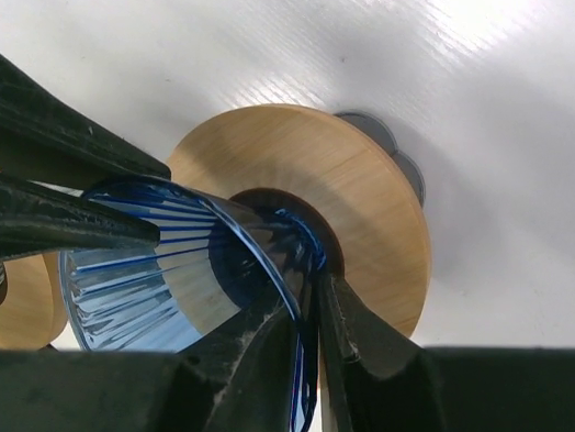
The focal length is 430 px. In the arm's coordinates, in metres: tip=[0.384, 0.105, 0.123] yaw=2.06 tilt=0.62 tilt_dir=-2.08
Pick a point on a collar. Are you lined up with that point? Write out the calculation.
Collar: pixel (329, 176)
Where the gripper would land, going straight down: (312, 270)
Offset right in the picture ≈ 0.001 m
Offset up in the picture ≈ 0.032 m
Picture right, in the arm's axes = (cos(yaw), sin(yaw)) = (cos(2.06), sin(2.06)) = (-0.470, 0.883)
Picture up, in the arm's axes = (-sin(yaw), cos(yaw)) = (-0.883, -0.470)
Move = offset right * picture right + offset up * picture up = 0.001 * (-0.470, 0.883) + 0.032 * (-0.883, -0.470) = (-0.029, -0.014) m
Target = tip + move = (0.384, 0.105) + (-0.029, -0.014) = (0.355, 0.091) m
Length of the move = sqrt((-0.029)^2 + (-0.014)^2) = 0.032 m
Lined up (within 0.02 m)? 0.032 >= 0.02, so no
